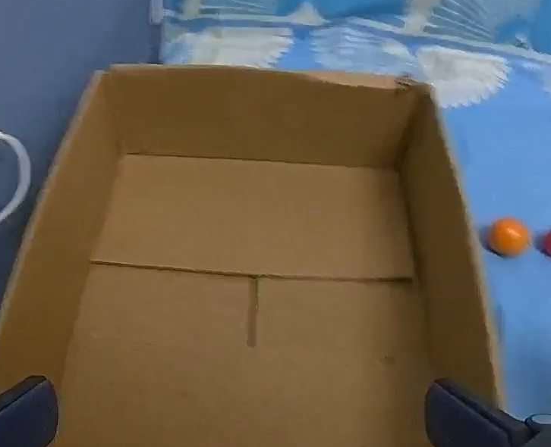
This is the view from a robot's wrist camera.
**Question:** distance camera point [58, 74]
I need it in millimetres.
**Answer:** Looking through the camera, point [58, 74] is about 450 mm away.

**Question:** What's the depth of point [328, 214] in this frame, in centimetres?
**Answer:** From where the picture was taken, point [328, 214] is about 48.3 cm away.

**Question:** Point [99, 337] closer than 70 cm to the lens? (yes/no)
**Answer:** Yes

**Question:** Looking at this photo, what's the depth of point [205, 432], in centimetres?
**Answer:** The camera is separated from point [205, 432] by 34.9 cm.

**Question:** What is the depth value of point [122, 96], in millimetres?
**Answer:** Point [122, 96] is at a depth of 476 mm.

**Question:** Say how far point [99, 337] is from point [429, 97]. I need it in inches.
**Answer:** Between point [99, 337] and point [429, 97], the distance is 12.8 in.

